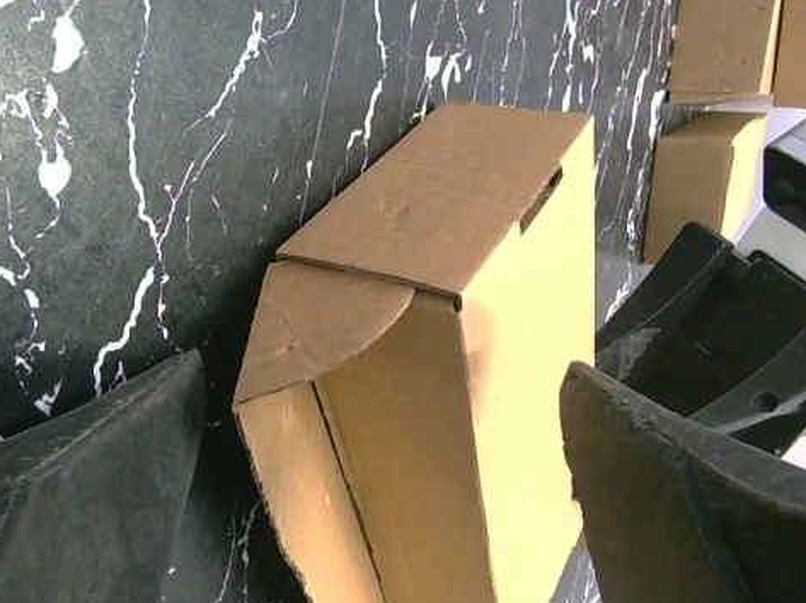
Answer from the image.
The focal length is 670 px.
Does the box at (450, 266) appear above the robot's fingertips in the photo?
Yes.

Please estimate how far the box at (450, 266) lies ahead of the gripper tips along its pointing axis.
16 mm.

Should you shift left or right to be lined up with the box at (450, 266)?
Right.

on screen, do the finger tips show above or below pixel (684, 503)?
Above.

